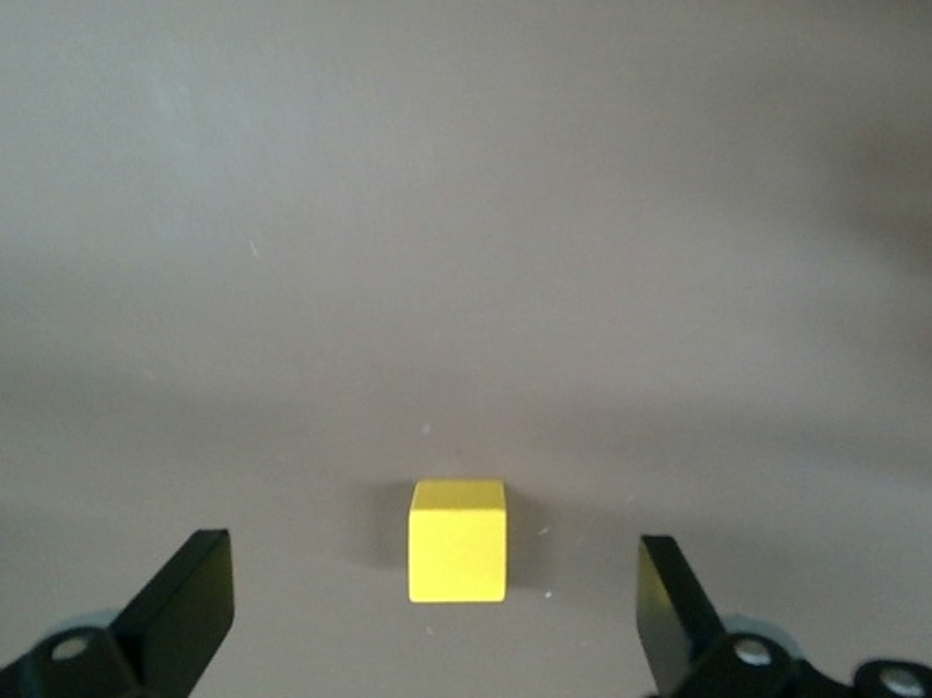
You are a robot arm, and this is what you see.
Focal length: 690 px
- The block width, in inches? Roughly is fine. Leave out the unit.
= 2
